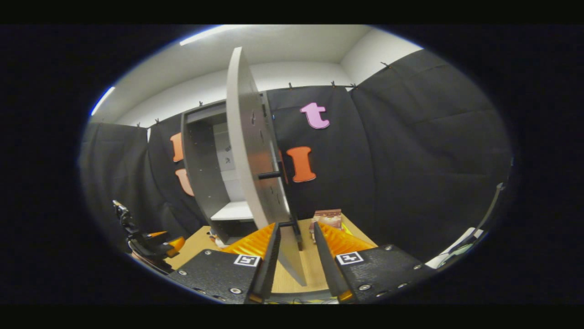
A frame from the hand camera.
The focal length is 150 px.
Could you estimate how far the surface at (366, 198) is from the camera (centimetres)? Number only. 105.5
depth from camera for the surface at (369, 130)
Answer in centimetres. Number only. 96.6
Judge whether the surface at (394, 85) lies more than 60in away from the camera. no
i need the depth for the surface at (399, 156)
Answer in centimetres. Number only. 77.7
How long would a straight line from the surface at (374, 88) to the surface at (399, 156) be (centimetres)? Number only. 58.1
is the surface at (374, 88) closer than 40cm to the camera no
